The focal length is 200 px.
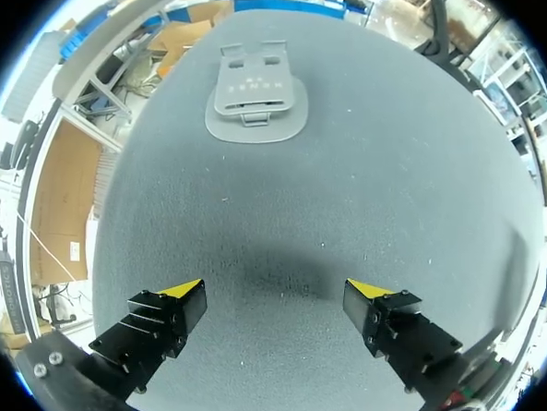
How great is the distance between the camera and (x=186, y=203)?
131mm

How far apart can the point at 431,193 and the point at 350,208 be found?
88 millimetres

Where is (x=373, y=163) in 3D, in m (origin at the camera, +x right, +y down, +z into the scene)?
(0.078, -0.033, 0.136)

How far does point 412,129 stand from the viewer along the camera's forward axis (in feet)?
0.471

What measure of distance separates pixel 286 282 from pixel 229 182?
7.9 cm

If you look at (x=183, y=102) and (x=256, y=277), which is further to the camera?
(x=183, y=102)

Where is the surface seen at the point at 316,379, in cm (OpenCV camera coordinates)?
(3.4, 13.5, 10.3)

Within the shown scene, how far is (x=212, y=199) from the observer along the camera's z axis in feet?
0.431

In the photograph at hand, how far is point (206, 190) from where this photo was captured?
133 mm

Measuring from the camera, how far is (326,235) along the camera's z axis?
4.95 inches

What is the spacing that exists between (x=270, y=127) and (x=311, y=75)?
0.078 meters

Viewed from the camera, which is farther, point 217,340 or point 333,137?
point 333,137

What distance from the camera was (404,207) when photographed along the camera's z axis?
5.07 inches

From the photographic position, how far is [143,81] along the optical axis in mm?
887

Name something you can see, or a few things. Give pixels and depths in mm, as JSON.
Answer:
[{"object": "dark counter", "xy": [412, 201], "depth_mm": 130}, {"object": "grey metal phone stand", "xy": [255, 98], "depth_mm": 126}]

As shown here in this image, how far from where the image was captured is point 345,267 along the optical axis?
0.121 meters

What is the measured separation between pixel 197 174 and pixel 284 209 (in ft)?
0.226

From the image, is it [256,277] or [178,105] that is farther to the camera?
[178,105]
